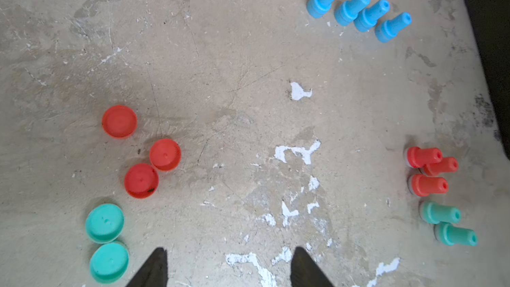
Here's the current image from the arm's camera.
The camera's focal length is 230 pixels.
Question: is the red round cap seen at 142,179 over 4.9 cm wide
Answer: no

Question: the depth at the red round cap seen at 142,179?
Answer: roughly 19.1 cm

